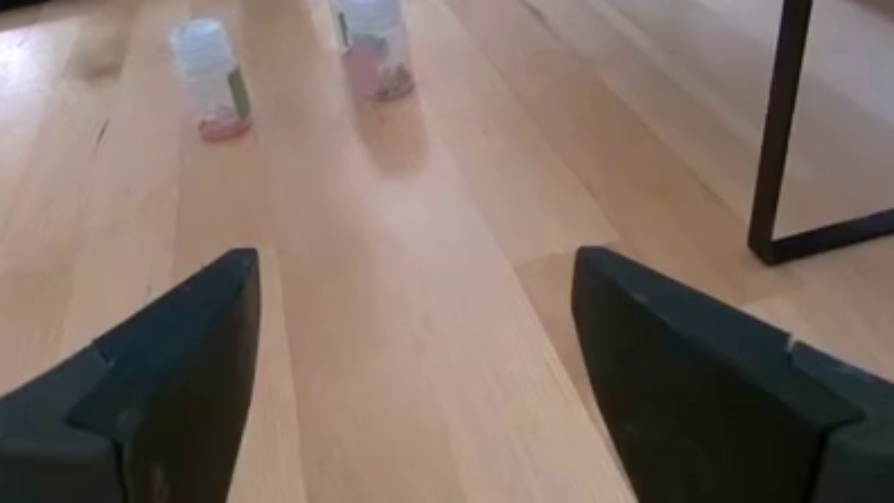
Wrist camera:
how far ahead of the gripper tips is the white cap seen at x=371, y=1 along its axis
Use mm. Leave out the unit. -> 307
